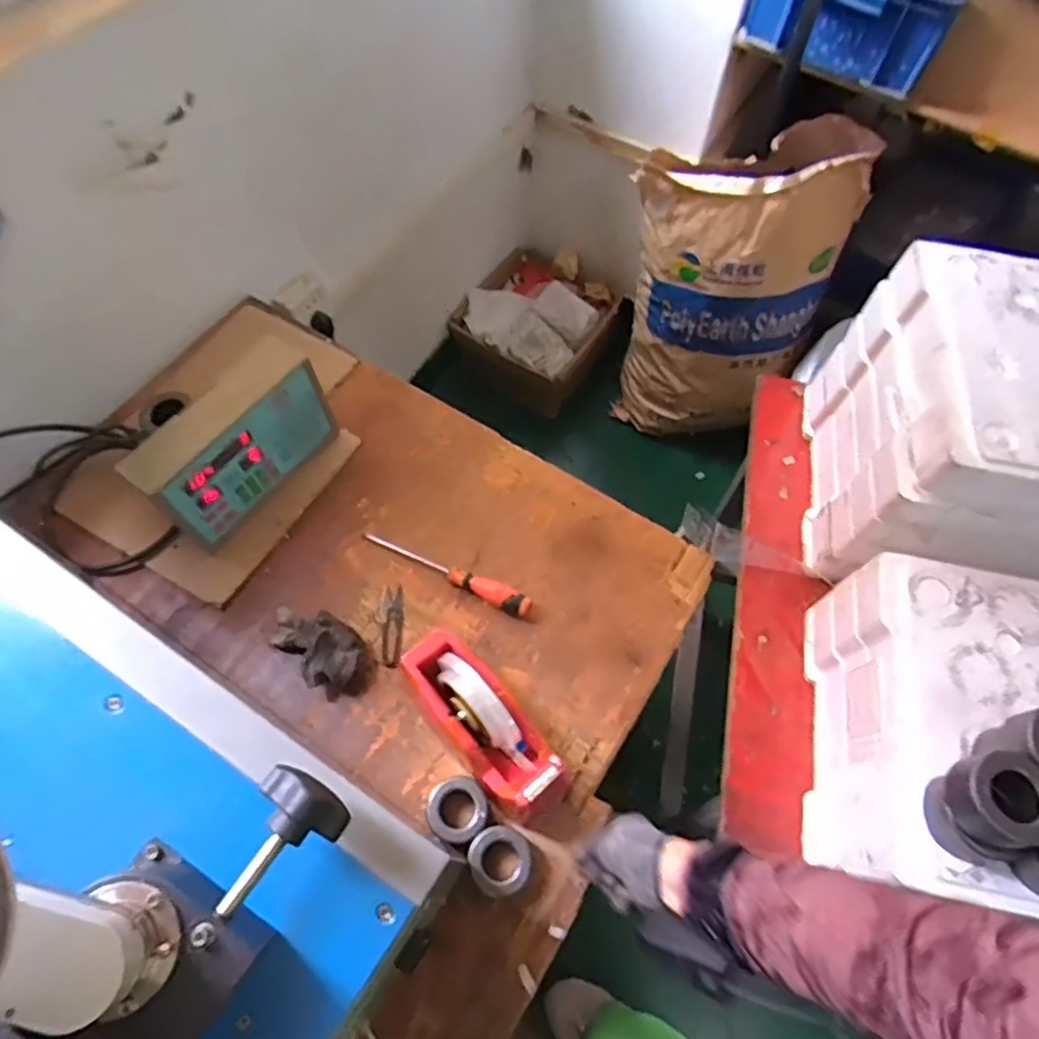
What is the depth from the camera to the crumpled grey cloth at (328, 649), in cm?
73.9
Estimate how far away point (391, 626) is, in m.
0.78
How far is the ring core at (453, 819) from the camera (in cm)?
67.4
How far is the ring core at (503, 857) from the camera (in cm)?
65.7
